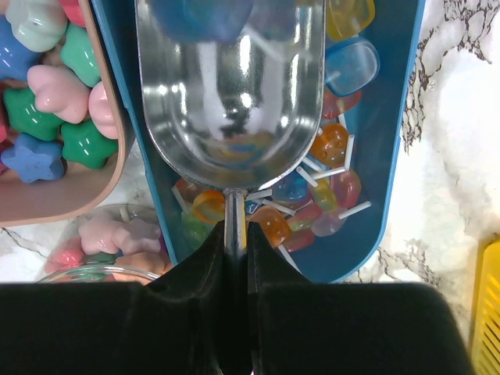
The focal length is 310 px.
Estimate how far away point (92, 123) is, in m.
0.131
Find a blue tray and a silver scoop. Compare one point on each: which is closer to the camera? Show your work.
Blue tray: pixel (333, 257), depth ~ 16.5 cm
Silver scoop: pixel (231, 111), depth ~ 10.4 cm
Comparison: 10.4 < 16.5
Closer to the camera: silver scoop
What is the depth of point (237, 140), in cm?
10.7
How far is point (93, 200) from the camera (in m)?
0.118
